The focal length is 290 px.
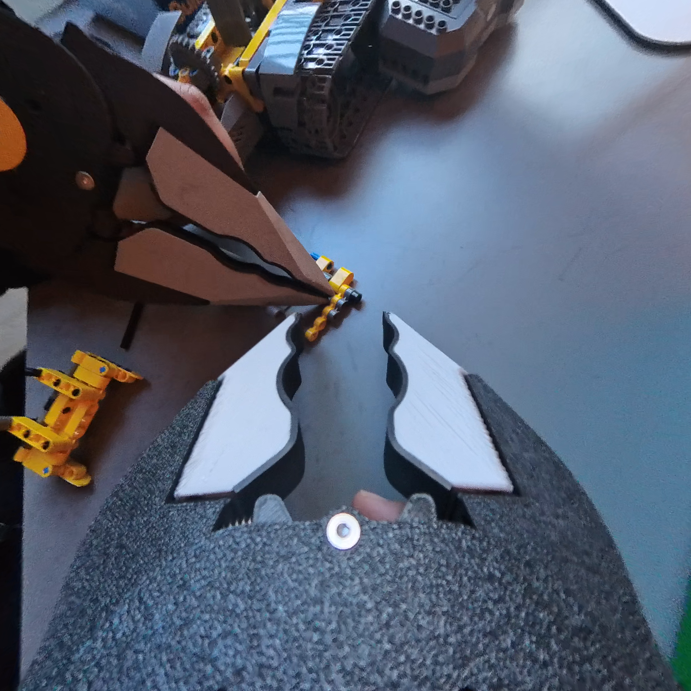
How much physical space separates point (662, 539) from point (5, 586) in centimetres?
45.6

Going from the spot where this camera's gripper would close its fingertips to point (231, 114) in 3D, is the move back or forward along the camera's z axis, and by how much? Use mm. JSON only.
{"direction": "forward", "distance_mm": 24}

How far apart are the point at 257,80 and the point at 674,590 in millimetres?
298

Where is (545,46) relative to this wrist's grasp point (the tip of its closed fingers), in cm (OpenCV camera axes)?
(12.9, -17.9, 3.4)

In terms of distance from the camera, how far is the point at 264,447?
0.07 meters

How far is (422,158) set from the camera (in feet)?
0.62

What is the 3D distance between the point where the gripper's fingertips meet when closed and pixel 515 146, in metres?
0.15

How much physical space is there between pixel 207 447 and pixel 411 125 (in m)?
0.23

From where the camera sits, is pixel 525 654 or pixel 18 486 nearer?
pixel 525 654

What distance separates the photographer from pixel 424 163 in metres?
0.19

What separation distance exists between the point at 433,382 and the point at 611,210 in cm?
14.4

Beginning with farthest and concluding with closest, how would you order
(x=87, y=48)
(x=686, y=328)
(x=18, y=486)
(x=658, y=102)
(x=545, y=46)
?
(x=18, y=486) > (x=545, y=46) > (x=658, y=102) > (x=686, y=328) > (x=87, y=48)

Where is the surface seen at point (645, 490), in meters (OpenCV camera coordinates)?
(0.116, 0.056, 0.112)

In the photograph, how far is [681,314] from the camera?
0.13 metres

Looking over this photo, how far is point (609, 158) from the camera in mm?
155

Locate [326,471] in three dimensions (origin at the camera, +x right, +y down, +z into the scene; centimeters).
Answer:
(-0.9, 6.4, 14.8)

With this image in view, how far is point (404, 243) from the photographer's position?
0.571ft

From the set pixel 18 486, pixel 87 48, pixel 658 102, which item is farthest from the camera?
pixel 18 486

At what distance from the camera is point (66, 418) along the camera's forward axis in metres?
0.18

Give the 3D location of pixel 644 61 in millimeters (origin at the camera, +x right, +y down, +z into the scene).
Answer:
(171, -162, 166)

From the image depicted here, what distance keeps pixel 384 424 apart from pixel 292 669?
11.2cm

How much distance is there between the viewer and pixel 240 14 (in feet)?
0.56

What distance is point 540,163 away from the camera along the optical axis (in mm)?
165

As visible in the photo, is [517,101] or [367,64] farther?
[367,64]

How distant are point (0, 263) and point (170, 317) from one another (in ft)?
0.51

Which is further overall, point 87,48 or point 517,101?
point 517,101

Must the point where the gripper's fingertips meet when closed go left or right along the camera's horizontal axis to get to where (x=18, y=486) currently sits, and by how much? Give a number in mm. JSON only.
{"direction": "left", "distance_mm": 339}
